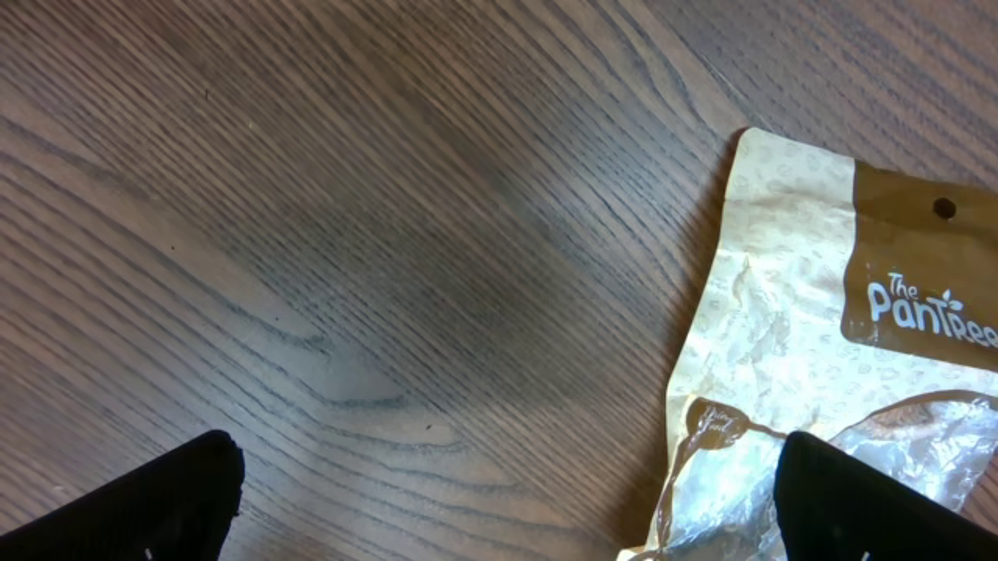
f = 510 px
Query: is the tan snack bag at pixel (839,349) more right than the gripper fingers
Reply YES or NO.
Result: YES
Query: Would the tan snack bag at pixel (839,349) remain out ahead of the end effector after it moves 7 centimeters forward? Reply YES or NO.
Result: YES
